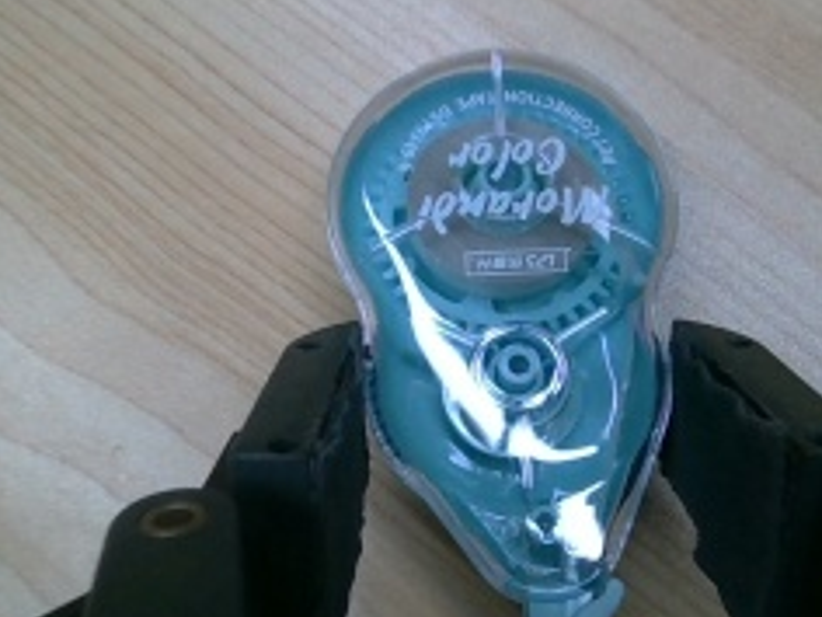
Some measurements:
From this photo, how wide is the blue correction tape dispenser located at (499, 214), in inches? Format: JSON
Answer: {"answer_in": 1.4}
